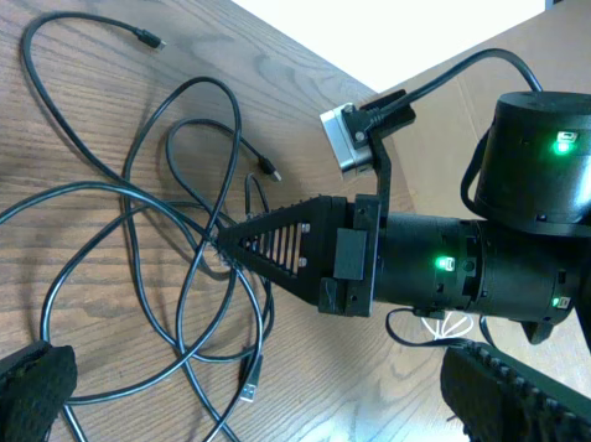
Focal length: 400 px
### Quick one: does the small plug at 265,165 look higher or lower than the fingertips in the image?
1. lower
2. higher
2

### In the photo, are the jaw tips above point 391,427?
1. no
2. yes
2

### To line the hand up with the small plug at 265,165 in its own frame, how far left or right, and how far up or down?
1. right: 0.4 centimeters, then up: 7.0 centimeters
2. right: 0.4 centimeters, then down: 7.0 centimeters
2

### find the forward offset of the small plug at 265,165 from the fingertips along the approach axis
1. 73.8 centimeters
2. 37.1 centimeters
2

